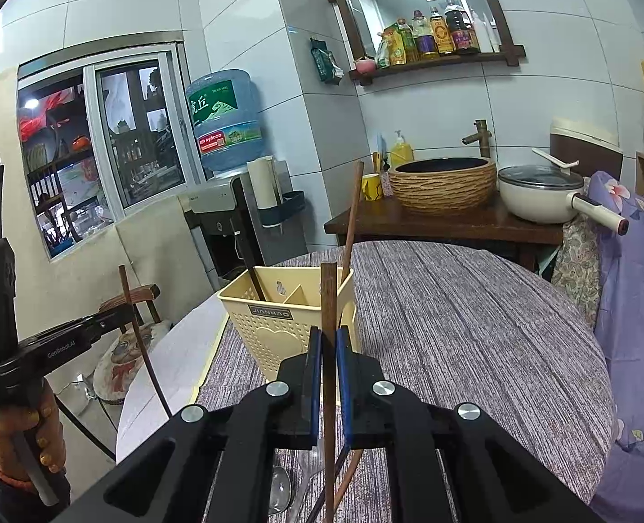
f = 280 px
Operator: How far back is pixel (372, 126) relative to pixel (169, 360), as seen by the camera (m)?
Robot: 0.715 m
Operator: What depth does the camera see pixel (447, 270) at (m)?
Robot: 0.510 m
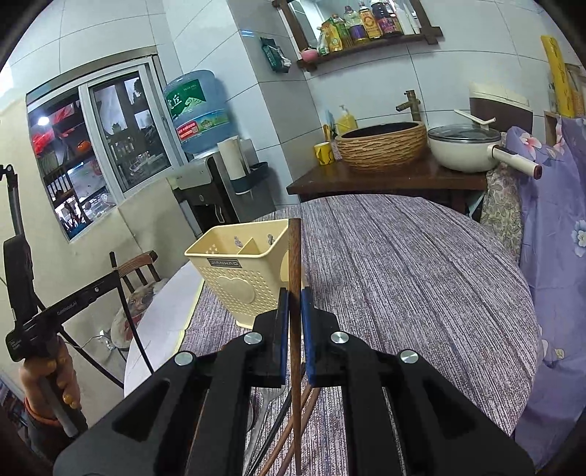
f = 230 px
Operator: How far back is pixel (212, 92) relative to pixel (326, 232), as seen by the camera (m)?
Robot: 0.288 m
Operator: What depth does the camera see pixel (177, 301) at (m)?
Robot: 0.451 m
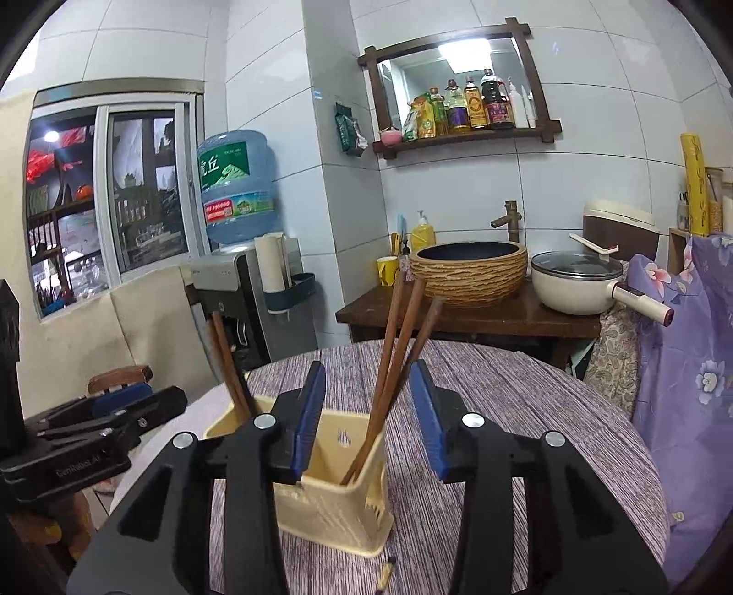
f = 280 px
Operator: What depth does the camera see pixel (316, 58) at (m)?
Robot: 0.738 m
